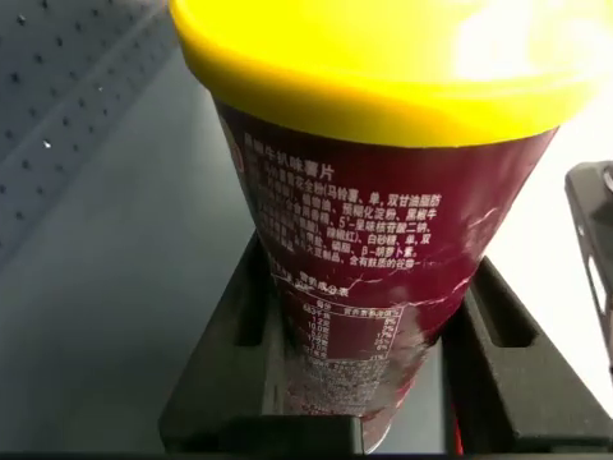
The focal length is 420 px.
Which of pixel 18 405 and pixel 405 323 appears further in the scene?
pixel 18 405

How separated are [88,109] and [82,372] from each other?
0.684 feet

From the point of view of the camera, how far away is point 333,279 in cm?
6.8

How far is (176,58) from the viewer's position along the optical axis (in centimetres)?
46.9

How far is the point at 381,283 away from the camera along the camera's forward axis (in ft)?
0.219

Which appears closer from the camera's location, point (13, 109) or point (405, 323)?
point (405, 323)

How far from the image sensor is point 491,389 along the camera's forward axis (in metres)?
0.071

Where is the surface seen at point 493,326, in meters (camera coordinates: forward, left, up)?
(0.087, -0.040, -0.021)

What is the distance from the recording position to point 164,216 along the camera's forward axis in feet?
1.028

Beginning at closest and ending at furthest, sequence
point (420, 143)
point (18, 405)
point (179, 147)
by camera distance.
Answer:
point (420, 143) < point (18, 405) < point (179, 147)

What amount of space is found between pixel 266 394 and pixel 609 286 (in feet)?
1.562

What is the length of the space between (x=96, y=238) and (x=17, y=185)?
56 millimetres

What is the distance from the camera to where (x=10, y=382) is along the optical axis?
22.8cm

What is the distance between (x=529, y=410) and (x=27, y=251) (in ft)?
1.028

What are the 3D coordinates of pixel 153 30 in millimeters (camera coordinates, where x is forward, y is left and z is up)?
(427, 152, 199)

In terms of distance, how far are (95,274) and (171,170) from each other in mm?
107

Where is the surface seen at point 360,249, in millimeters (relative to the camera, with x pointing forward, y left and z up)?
(61, -8, -3)

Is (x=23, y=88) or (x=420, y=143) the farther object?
(x=23, y=88)

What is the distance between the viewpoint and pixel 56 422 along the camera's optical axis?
0.708ft

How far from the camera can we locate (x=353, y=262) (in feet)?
0.209

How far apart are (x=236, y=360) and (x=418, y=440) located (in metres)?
0.176

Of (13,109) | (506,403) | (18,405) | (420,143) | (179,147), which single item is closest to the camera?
(420,143)

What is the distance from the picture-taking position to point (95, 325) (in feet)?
0.828
